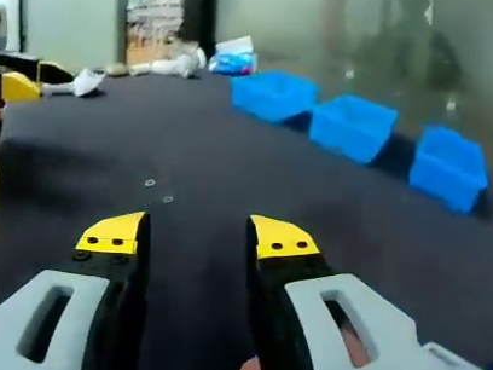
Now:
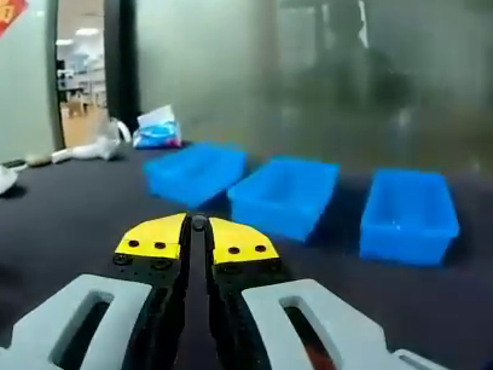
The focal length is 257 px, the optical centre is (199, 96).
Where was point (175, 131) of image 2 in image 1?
[252, 61]
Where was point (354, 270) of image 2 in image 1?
[402, 194]
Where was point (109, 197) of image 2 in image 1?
[192, 106]
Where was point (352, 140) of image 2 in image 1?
[407, 99]
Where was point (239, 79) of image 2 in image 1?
[317, 23]
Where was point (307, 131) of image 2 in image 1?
[371, 81]
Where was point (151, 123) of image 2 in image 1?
[229, 51]
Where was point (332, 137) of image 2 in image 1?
[392, 92]
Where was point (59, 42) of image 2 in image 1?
out of view
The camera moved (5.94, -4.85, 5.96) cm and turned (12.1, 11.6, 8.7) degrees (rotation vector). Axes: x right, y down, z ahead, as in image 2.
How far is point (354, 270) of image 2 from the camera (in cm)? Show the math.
Match in image 1: (402, 194)
Lens distortion: too large to triangulate
Depth ~ 18.8 cm
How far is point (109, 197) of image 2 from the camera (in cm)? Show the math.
Match in image 1: (192, 106)
Lens distortion: too large to triangulate
Depth ~ 40.8 cm
